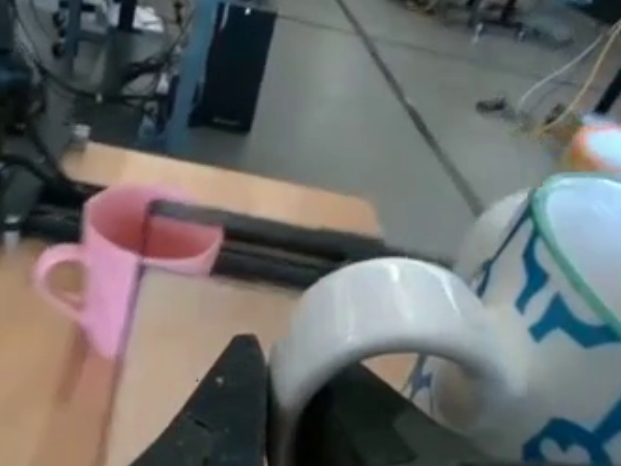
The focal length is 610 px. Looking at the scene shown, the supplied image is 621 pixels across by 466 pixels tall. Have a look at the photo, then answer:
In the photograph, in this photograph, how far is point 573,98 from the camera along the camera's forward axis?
4.350 meters

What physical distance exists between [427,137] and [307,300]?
328.4 cm

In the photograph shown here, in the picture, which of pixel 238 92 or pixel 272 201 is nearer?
pixel 272 201

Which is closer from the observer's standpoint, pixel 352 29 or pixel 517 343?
pixel 517 343

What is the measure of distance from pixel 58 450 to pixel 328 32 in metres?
4.449

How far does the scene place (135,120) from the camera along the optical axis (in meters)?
2.243

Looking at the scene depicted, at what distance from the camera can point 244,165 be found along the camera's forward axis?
245.2 cm

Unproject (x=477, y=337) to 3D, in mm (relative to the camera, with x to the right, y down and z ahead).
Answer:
(23, 15, 91)

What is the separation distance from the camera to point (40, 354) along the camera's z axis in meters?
0.377

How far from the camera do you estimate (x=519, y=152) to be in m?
3.450

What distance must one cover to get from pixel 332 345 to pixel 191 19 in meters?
1.743

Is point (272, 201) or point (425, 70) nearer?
point (272, 201)

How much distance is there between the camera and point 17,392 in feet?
1.140

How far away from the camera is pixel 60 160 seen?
0.557 metres

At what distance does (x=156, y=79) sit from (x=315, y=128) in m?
0.919

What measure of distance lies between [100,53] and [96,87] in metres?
0.393

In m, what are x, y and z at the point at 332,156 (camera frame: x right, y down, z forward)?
(0.082, -0.334, 2.769)

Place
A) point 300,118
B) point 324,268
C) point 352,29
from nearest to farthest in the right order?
point 324,268
point 300,118
point 352,29

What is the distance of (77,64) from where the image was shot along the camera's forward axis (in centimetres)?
257.8

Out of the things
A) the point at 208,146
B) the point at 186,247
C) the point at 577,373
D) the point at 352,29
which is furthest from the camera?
the point at 352,29

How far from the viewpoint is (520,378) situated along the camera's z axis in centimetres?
9.5

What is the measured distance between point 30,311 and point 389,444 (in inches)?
15.61

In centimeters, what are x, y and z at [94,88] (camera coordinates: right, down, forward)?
(-87.1, -58.5, 239.1)
